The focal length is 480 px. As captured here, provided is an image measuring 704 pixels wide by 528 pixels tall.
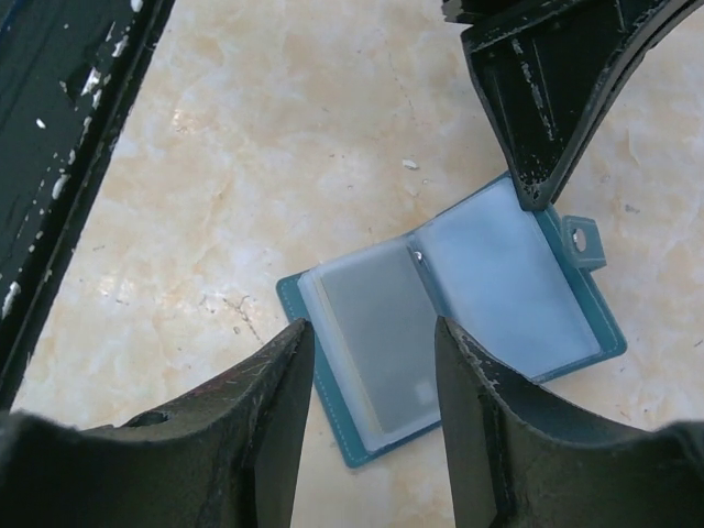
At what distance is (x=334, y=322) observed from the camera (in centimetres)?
24.6

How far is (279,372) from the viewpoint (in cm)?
10.3

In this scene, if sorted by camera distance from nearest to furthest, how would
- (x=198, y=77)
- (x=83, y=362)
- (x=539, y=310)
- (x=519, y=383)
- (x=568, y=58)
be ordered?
(x=519, y=383)
(x=568, y=58)
(x=539, y=310)
(x=83, y=362)
(x=198, y=77)

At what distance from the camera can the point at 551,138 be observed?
0.670 feet

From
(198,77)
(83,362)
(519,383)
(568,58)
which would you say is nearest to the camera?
(519,383)

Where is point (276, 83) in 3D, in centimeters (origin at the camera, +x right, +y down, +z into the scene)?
(-4.6, -11.1, 29.6)

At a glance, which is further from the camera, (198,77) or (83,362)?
(198,77)

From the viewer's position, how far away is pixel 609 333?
0.693 feet

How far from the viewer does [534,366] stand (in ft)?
0.739

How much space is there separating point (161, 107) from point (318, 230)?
11.9cm

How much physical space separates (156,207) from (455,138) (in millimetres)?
181

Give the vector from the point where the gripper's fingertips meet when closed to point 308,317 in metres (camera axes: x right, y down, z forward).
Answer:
(-0.030, 0.007, 0.108)

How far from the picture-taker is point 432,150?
29.2cm

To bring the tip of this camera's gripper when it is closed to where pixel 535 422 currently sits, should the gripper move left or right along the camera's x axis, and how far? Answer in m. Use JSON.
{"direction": "right", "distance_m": 0.022}

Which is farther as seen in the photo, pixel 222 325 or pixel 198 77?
pixel 198 77

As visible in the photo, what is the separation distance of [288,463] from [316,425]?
0.455 feet

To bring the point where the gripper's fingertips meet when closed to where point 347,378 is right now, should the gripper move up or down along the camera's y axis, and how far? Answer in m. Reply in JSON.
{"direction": "down", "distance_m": 0.036}

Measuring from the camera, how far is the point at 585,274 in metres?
0.217

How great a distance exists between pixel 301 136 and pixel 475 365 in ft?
0.710

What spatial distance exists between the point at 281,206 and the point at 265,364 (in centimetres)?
18.0

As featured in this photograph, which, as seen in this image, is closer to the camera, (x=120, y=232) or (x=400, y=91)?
(x=120, y=232)

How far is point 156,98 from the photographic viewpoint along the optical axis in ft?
0.944

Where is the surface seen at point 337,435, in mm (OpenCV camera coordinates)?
(-7, 87, 241)

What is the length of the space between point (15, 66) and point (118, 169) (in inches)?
3.37

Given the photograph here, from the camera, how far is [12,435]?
3.5 centimetres

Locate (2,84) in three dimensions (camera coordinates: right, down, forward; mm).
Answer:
(-195, -101, 280)

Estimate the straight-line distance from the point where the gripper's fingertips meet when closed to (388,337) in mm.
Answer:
99
